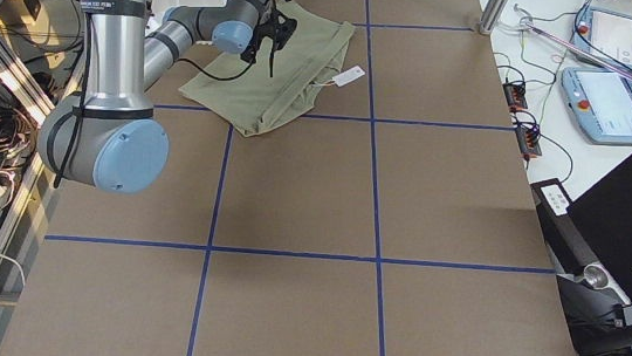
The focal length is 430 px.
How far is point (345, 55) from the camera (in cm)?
137.1
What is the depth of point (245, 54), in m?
1.11
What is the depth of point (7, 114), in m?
2.04
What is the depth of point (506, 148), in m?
1.18
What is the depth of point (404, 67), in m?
1.35
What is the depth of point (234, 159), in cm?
115.5
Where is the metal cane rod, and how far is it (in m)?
(586, 52), 1.477 m
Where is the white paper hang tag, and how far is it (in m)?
(349, 75), 1.328 m
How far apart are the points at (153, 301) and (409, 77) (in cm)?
93.1
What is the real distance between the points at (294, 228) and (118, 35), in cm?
62.6
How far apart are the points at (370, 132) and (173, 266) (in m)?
0.62
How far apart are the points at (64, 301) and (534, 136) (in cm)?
130.3
